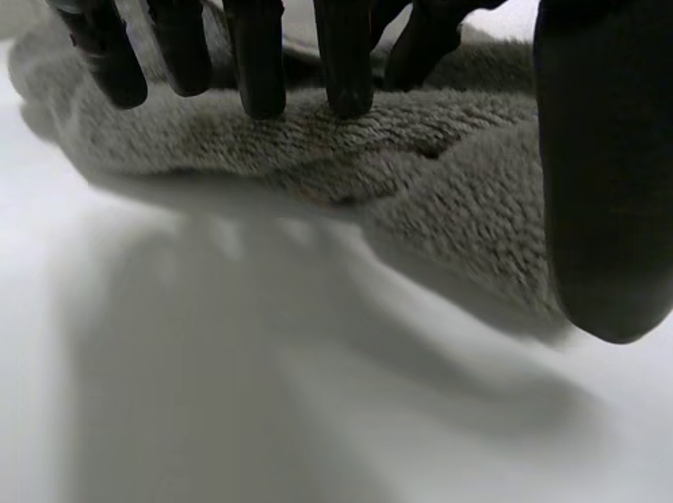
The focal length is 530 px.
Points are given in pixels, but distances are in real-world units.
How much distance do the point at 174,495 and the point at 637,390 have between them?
162 millimetres

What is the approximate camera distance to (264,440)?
178 millimetres

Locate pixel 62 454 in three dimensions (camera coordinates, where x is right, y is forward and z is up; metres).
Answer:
(-0.089, 0.176, -0.067)

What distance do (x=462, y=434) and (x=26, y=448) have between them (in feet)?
0.47

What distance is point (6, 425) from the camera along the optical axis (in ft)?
0.60

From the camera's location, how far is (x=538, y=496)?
0.16 metres

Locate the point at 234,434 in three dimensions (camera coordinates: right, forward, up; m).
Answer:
(-0.034, 0.180, -0.062)

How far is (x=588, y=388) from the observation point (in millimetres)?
189

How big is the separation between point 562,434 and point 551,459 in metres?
0.01

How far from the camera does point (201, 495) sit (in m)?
0.17

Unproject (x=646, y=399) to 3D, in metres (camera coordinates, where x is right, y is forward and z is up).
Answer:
(0.111, 0.186, -0.053)

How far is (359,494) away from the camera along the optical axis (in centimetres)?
16.5

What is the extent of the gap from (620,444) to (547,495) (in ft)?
0.11

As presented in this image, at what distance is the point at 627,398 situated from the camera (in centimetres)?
18.7

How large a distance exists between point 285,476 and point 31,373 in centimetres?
10.4

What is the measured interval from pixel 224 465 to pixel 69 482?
0.05 m

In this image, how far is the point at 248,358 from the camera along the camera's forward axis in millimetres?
202

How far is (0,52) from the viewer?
0.56 meters
